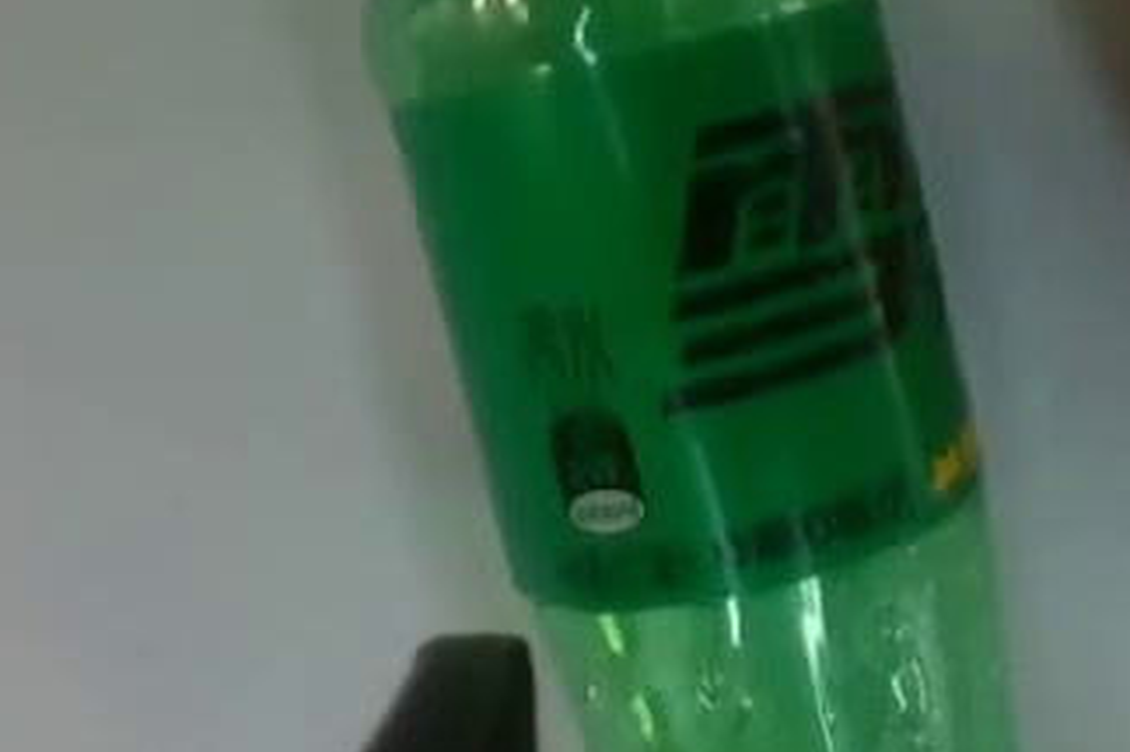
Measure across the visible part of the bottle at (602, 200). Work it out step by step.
Real size ≈ 5.5 cm
Opposite edges: (423, 243), (900, 129)
Size in the image = √((900 − 423)² + (243 − 129)²) = 490 px
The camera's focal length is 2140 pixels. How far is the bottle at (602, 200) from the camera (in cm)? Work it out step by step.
Depth = focal length × real size / size in the image = 2140 × 5.5 / 490 = 24.0 cm
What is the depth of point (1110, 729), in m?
0.308
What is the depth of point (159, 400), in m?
0.270
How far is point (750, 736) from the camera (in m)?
0.240
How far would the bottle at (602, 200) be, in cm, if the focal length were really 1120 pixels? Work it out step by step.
Depth = focal length × real size / size in the image = 1120 × 5.5 / 490 = 12.6 cm
